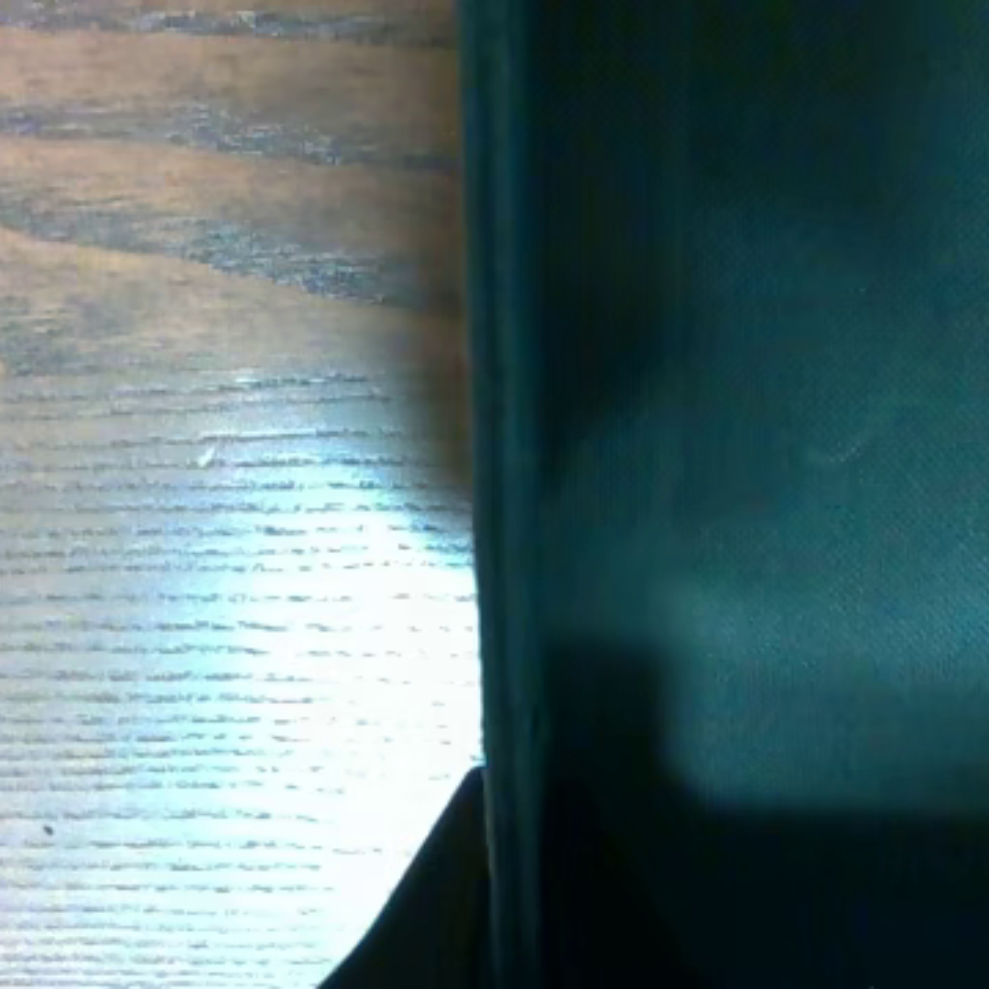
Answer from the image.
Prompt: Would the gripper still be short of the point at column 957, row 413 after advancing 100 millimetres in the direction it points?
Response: no

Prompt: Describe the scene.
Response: A close-up view shows a wood-grain surface on the left, with a bright patch of glare toward the bottom. The right half is filled by a dark teal object with a finely textured surface and a straight, upright edge. Dark shadows fall across it, and a black angled shape sits at the bottom near the middle.

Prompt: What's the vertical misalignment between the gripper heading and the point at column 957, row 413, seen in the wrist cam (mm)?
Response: up by 30 millimetres

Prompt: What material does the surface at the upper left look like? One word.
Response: Wood

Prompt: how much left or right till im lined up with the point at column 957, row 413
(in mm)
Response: right by 59 millimetres

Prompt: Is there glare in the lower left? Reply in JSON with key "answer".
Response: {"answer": "yes"}

